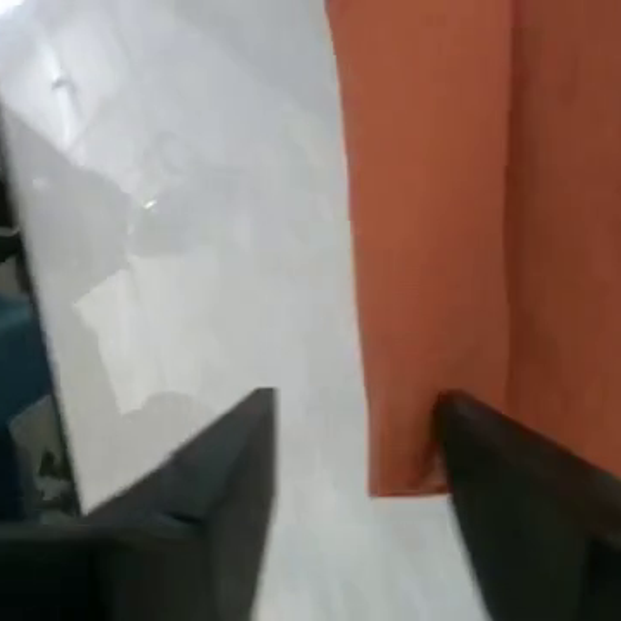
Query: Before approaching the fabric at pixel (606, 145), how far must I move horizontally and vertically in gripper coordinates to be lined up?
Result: 0.062 m right; 0.046 m up
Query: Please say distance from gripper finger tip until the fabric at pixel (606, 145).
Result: 0.091 m
